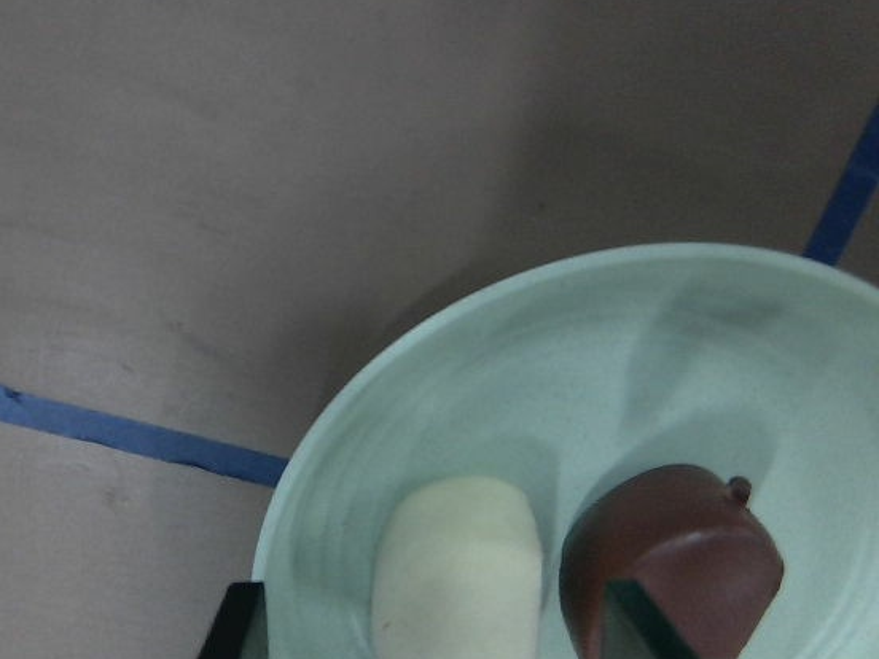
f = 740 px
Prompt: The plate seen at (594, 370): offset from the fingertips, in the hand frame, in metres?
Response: 0.045 m to the right; 0.049 m up; 0.037 m forward.

